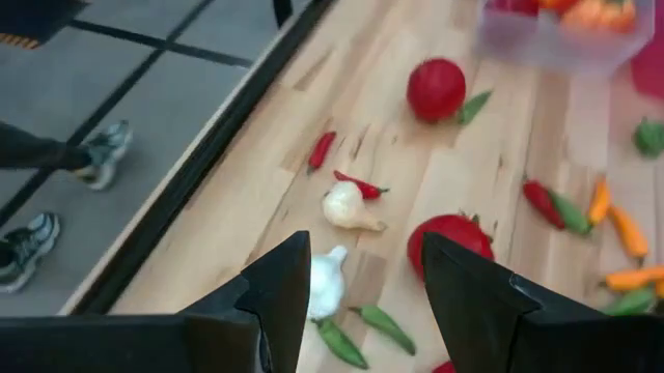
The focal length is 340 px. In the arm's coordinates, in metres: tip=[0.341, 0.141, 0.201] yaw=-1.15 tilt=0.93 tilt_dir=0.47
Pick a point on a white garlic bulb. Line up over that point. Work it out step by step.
White garlic bulb: at (324, 282)
Spot straight below the gripper: (365, 345)
Gap right in the picture ~ -0.032 m
Gap up in the picture ~ 0.045 m
Picture right, in the arm's axes = (cos(yaw), sin(yaw)) = (cos(-1.15), sin(-1.15)) = (0.408, -0.913)
Picture up, in the arm's axes = (-sin(yaw), cos(yaw)) = (0.913, 0.408)
Move = gap right * picture right + gap up * picture up = -0.032 * (0.408, -0.913) + 0.045 * (0.913, 0.408) = (0.028, 0.048) m
Goal = tip + move = (0.341, 0.141) + (0.028, 0.048) = (0.369, 0.189) m
Distance to move = sqrt(0.028**2 + 0.048**2) = 0.056 m
Already lined up (within 0.02 m)? 0.056 >= 0.02, so no
